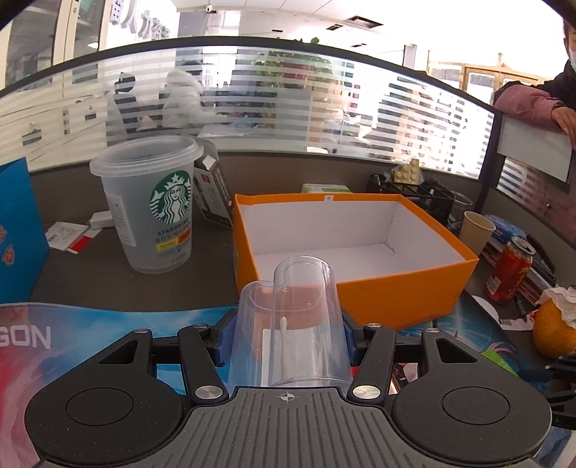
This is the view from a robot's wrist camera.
[INFO] the red drink can at <511, 270> z-depth (metres): 0.335
[INFO] depth reading for the bench at <90, 284> (metres): 0.321
[INFO] closest to lens, the paper cup at <477, 232> or the spot at <469, 156>: paper cup at <477, 232>
[INFO] estimated 3D distance, the bench at <90, 284> to the printed desk mat at <72, 334> (metres): 0.109
[INFO] distance from the spot at <345, 71> to the spot at <405, 43> (metres): 5.555
[INFO] the printed desk mat at <72, 334> range from camera (metres): 0.232
[INFO] depth to the coffee-shop cup at <151, 205> (metres): 0.299
